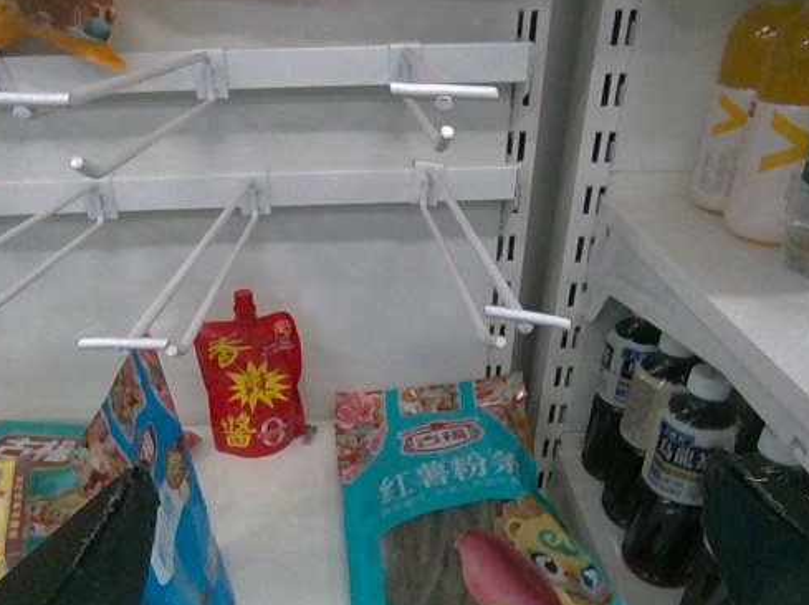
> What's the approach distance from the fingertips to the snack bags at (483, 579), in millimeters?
The approach depth from the fingertips to the snack bags at (483, 579) is about 245 millimeters.
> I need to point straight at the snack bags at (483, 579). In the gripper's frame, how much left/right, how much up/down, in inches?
In the gripper's own frame, pointing the fingers straight at the snack bags at (483, 579) calls for a shift of 3.1 inches right and 12.3 inches down.
